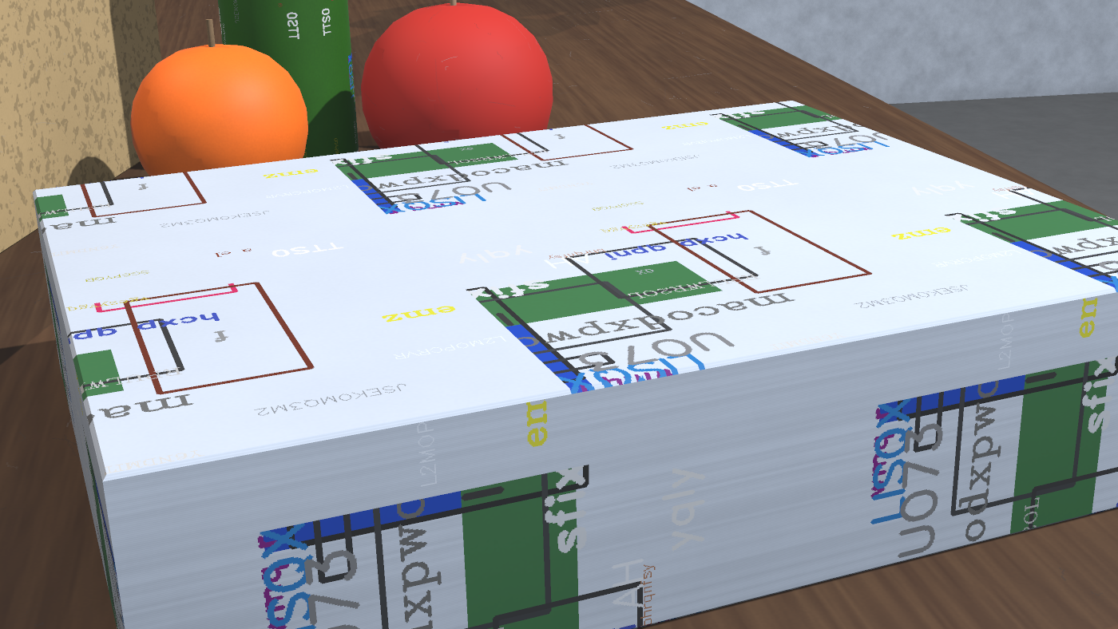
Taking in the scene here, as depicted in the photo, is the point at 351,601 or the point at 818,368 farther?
the point at 818,368

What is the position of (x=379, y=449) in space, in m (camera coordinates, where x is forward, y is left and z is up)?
(0.248, 0.031, -0.023)

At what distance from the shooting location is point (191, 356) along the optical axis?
0.913 ft

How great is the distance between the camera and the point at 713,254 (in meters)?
0.33

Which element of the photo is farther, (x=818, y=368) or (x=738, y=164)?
(x=738, y=164)

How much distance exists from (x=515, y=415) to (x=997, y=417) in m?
0.11

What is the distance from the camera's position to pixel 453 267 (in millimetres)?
324

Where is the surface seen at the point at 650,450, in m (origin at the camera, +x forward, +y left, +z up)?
(0.270, -0.017, -0.025)

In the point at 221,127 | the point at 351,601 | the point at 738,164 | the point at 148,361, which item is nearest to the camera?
the point at 351,601

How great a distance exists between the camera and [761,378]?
0.899 feet

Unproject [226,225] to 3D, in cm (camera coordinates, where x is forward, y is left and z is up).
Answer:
(35.9, 8.2, 2.2)

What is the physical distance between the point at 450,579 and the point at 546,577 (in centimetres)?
1.9

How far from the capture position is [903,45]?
414.9 centimetres

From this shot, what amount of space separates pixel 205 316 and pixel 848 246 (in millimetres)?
144

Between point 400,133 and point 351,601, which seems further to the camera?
point 400,133

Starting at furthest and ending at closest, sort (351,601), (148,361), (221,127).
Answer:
(221,127)
(148,361)
(351,601)

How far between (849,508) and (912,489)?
0.01m

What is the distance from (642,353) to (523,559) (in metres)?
0.04

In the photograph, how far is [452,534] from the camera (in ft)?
0.85

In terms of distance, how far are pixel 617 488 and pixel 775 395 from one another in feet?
0.12

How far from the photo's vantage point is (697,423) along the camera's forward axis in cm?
27.2

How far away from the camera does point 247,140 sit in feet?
1.75

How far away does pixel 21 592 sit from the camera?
30.1 cm
